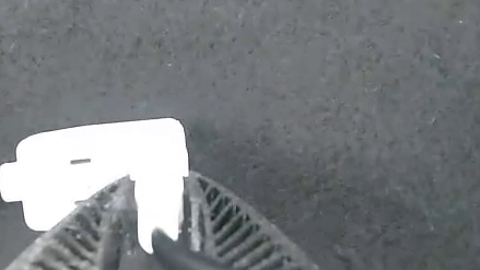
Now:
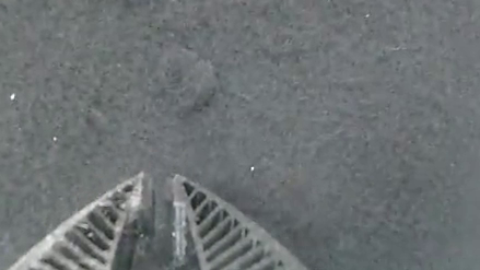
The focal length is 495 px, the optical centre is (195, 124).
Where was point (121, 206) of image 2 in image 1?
moved
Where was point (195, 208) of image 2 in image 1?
moved
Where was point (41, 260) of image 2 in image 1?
on the gripper
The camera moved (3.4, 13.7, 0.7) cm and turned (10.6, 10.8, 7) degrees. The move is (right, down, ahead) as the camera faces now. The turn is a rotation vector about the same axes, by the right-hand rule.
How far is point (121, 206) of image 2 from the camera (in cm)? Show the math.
Same point in image 1: it moved, so can't triangulate
Depth ≈ 12.1 cm
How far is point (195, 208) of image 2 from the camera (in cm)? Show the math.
Same point in image 1: it moved, so can't triangulate
Depth ≈ 12.5 cm
